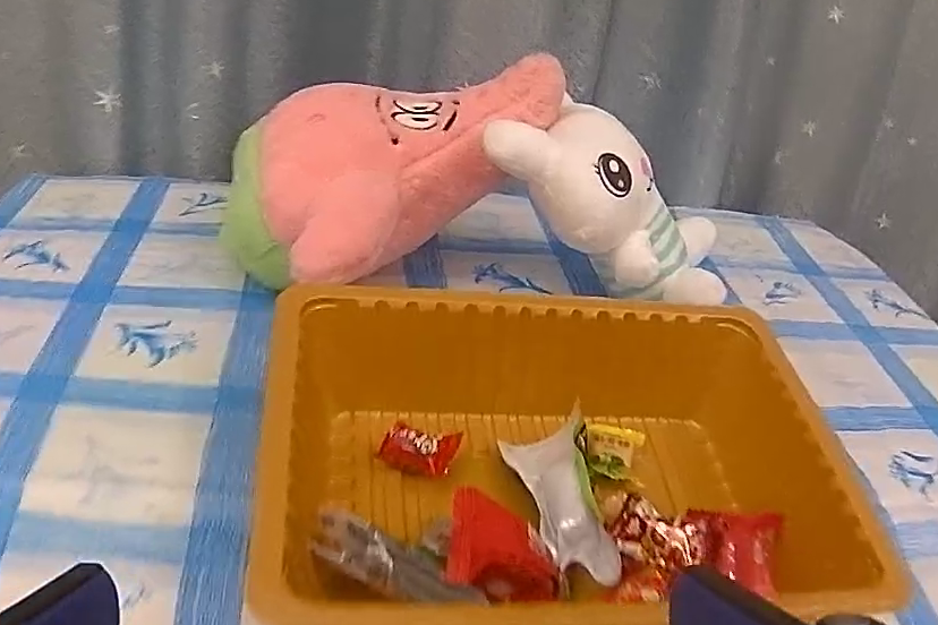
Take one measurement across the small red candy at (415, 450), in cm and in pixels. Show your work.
Physical size ~ 3.9 cm
Endpoints: (379, 444), (457, 458)
Apparent size = sqrt((457 - 379)**2 + (458 - 444)**2) = 79 px
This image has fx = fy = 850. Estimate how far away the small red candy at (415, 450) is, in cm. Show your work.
Distance from the camera = focal length * physical size / apparent size = 850 * 3.9 / 79 = 42.0 cm
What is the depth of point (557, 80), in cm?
51.6
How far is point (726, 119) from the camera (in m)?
0.715
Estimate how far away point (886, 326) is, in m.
0.605
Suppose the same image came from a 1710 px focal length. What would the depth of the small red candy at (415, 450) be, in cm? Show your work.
Distance from the camera = focal length * physical size / apparent size = 1710 * 3.9 / 79 = 84.4 cm
